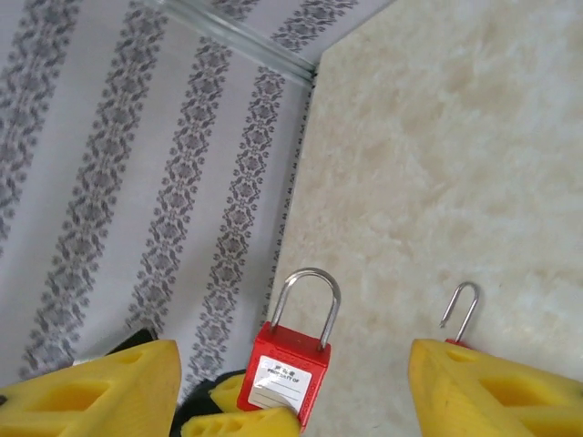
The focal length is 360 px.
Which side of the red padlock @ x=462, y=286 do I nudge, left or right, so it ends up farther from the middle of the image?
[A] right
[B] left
B
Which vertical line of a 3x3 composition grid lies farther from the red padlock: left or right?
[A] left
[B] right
A
